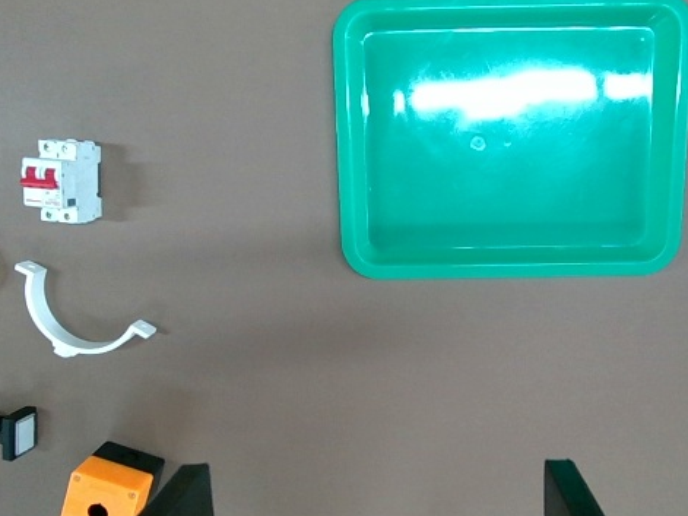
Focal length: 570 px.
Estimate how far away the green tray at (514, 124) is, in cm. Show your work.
Actual size ≈ 33.1 cm
Edge pixels: (338, 137), (687, 132)
Apparent size = √((687 − 338)² + (137 − 132)²) = 349 px
Depth = focal length × actual size ÷ apparent size = 570 × 33.1 ÷ 349 = 54.1 cm
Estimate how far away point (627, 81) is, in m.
0.546
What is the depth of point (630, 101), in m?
0.549
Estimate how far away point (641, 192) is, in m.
0.566
